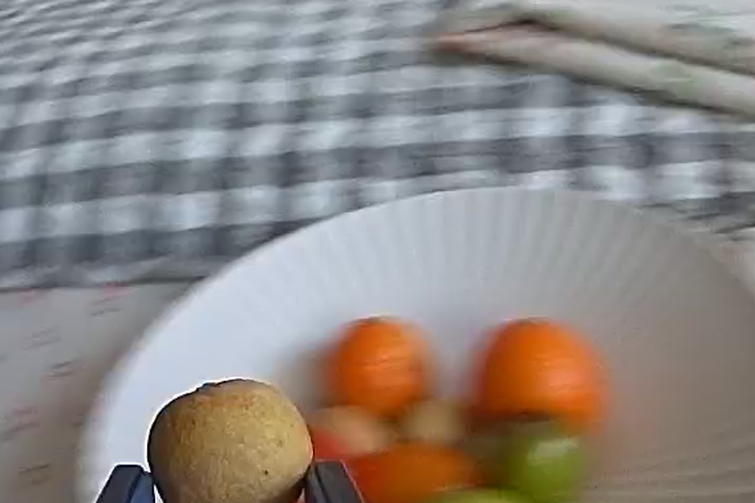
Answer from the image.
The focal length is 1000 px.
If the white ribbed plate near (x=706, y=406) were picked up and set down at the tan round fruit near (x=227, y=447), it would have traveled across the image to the left.
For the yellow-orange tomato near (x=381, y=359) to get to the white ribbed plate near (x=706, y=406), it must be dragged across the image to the right.
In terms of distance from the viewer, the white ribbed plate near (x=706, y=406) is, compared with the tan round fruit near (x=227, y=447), farther.
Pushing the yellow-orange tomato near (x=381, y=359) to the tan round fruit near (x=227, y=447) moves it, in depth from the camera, closer
